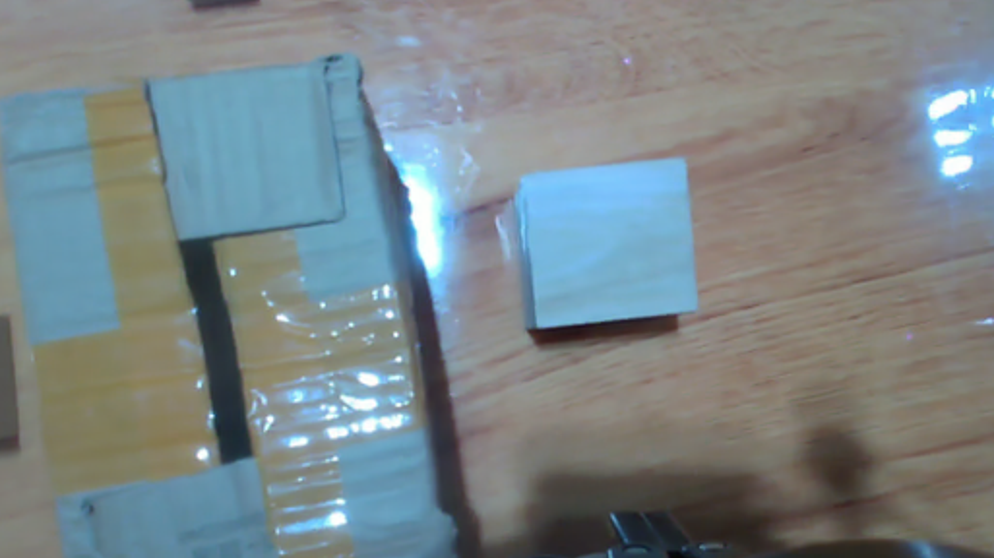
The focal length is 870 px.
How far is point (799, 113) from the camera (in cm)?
38.4
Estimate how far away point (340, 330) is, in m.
0.264
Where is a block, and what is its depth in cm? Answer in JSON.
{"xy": [603, 216], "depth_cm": 31.9}
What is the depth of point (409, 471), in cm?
26.2
